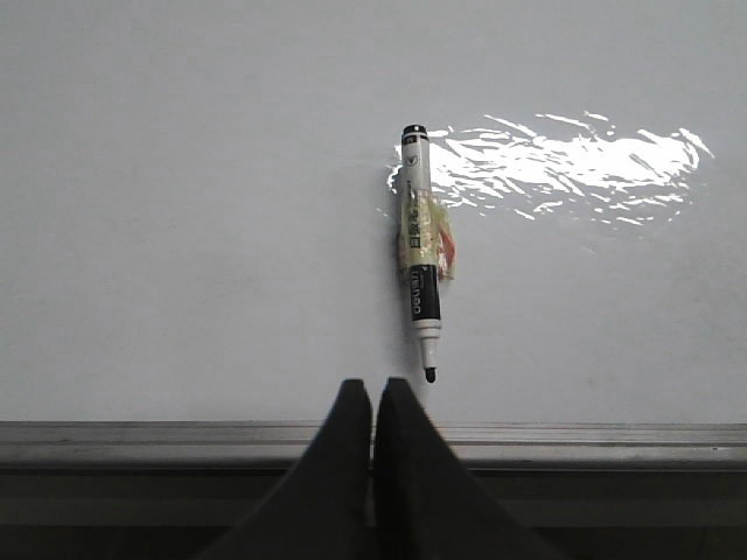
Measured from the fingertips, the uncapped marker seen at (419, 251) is eighteen centimetres away.
